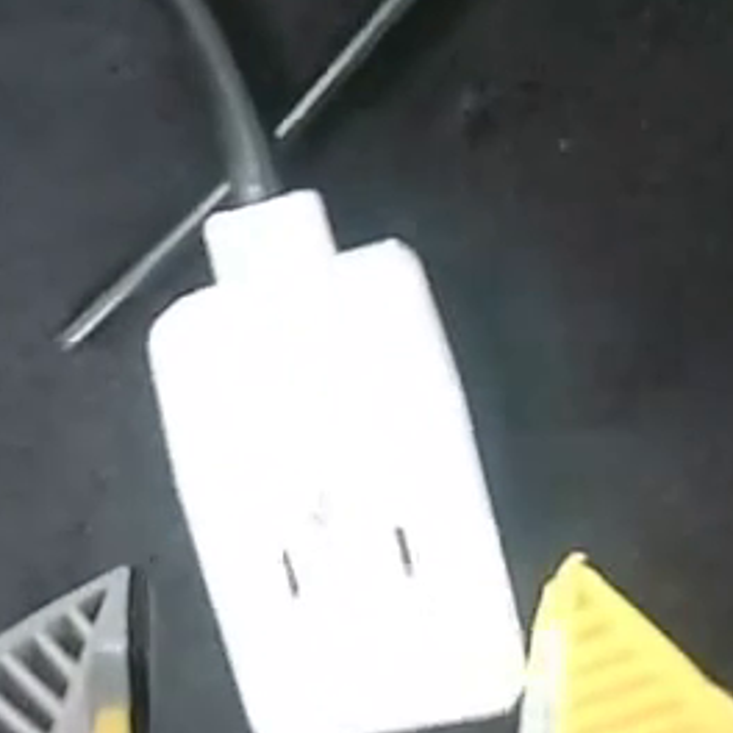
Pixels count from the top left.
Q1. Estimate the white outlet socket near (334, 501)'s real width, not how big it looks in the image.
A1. About 1.1 inches.

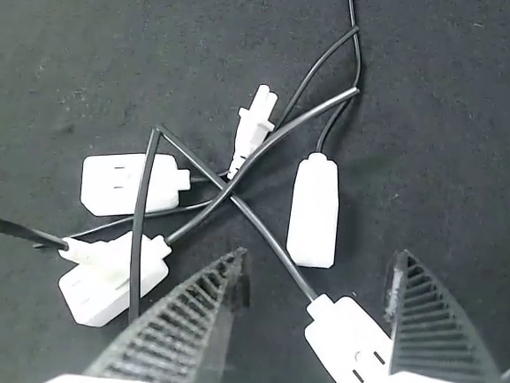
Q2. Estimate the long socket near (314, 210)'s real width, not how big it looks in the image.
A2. About 0.9 inches.

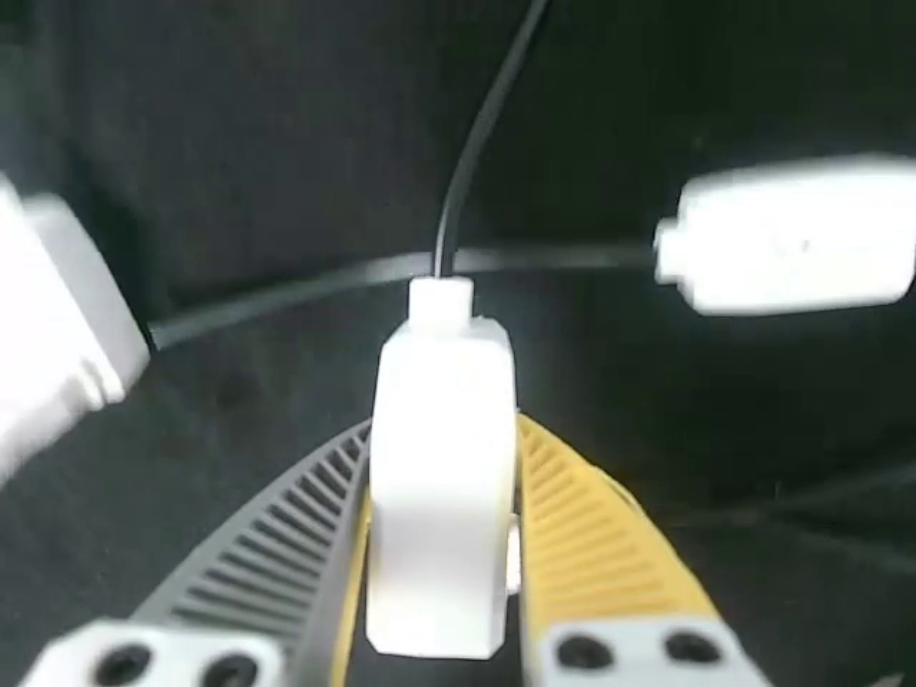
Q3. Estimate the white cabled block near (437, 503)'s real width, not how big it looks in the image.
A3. About 1.0 inches.

